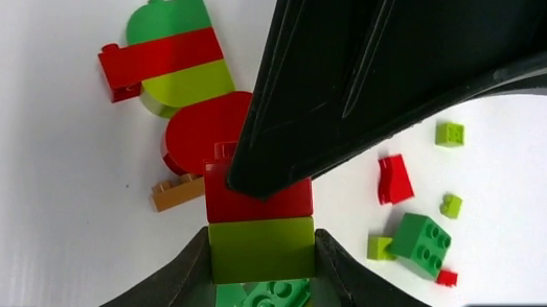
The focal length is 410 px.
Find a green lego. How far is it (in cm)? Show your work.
Location: (422, 241)
Opposite edges: (396, 230), (445, 255)
Size in pixels = √((445 - 396)² + (255 - 230)²) = 55 px
Actual size ≈ 3.7 cm
Depth = focal length · actual size / size in pixels = 410 · 3.7 / 55 = 27.6 cm
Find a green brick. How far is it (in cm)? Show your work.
Location: (266, 250)
Opposite edges: (260, 220), (264, 280)
Size in pixels = √((264 - 260)² + (280 - 220)²) = 60 px
Actual size ≈ 1.8 cm
Depth = focal length · actual size / size in pixels = 410 · 1.8 / 60 = 12.3 cm
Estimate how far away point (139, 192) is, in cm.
23.6
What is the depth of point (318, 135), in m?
0.107
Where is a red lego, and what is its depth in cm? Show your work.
Location: (395, 189)
Opposite edges: (384, 158), (398, 203)
Size in pixels = √((398 - 384)² + (203 - 158)²) = 47 px
Actual size ≈ 3.3 cm
Depth = focal length · actual size / size in pixels = 410 · 3.3 / 47 = 28.8 cm
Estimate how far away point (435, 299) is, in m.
0.304
